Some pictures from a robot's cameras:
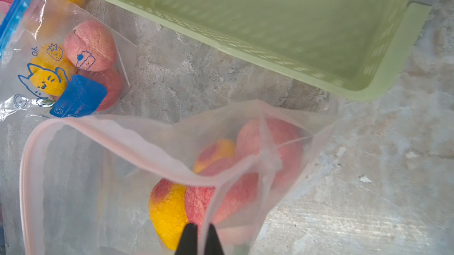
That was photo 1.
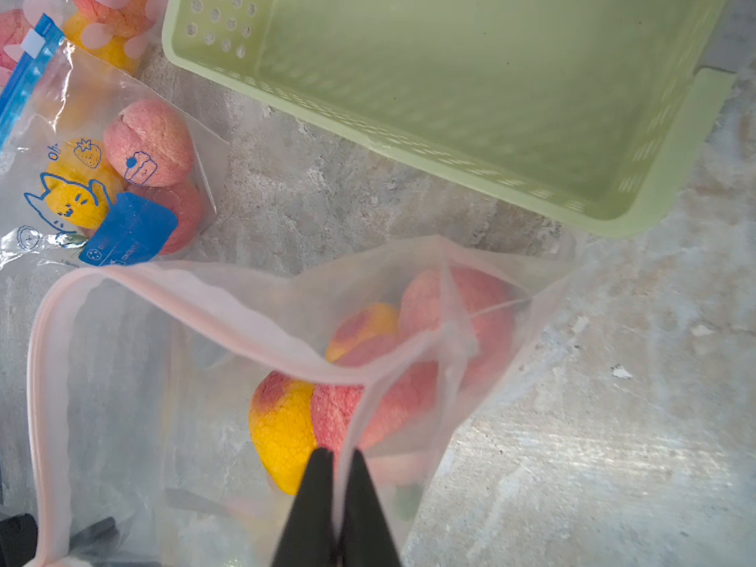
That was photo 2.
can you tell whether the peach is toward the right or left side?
left
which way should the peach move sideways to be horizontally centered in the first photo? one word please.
right
